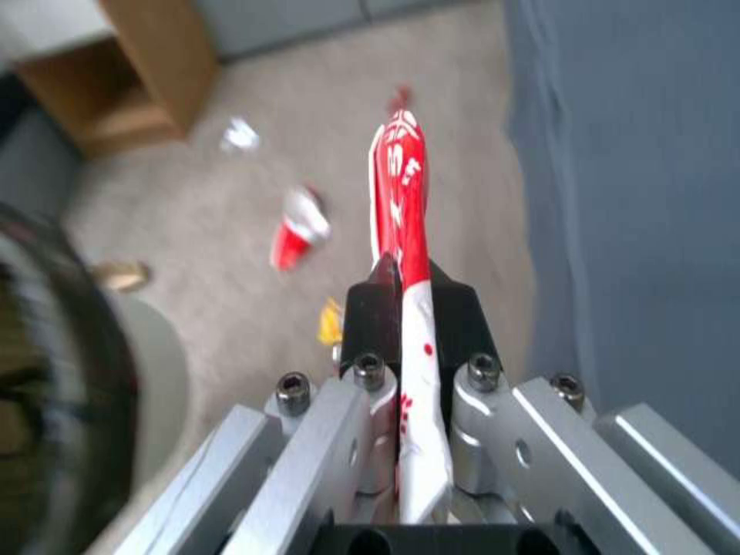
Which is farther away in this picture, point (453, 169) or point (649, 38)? point (453, 169)
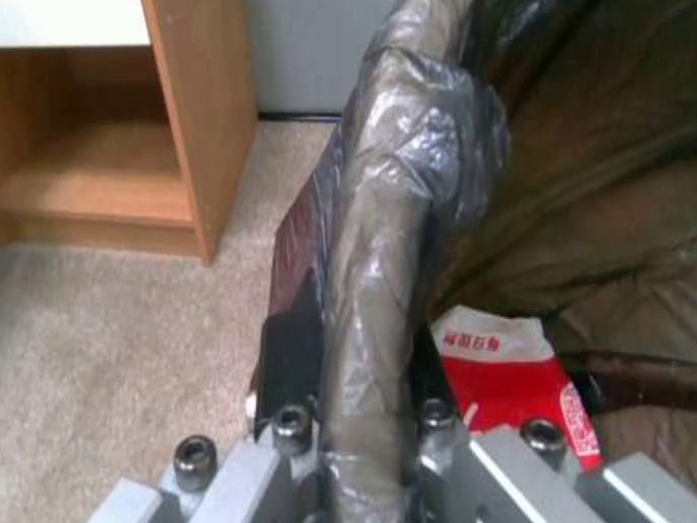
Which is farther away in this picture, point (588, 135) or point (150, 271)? point (150, 271)
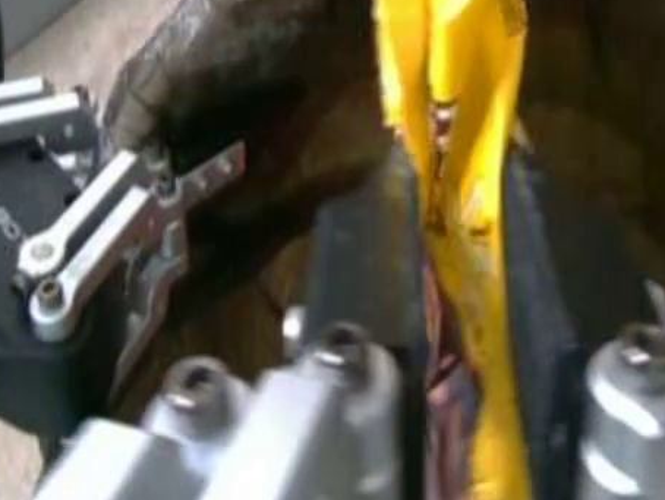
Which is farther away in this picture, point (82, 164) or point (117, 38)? point (117, 38)
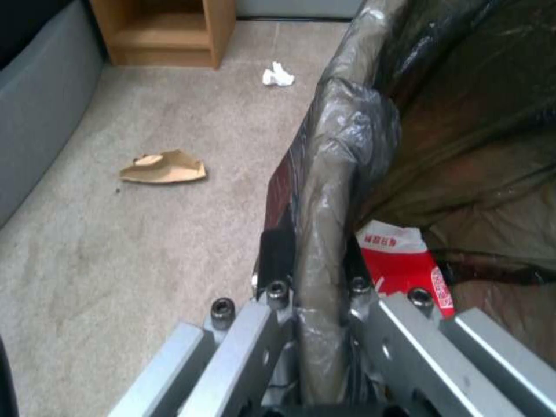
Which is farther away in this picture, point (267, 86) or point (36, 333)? point (267, 86)
